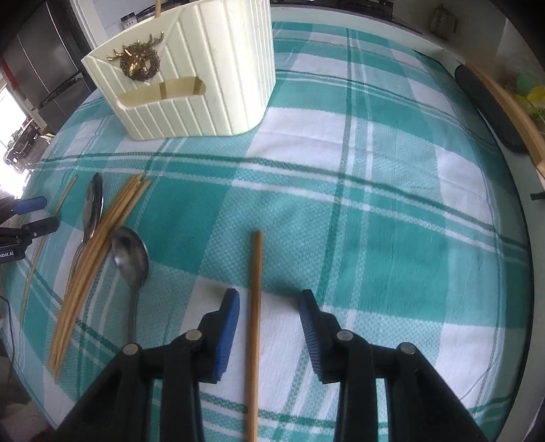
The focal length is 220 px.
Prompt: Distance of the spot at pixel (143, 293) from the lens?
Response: About 5.0 inches from the camera.

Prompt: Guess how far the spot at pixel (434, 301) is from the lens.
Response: 4.4 inches.

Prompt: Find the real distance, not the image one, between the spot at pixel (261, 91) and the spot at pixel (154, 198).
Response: Approximately 5.2 inches.

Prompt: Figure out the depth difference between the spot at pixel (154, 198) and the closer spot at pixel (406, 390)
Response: The spot at pixel (154, 198) sits 4.7 inches further back.

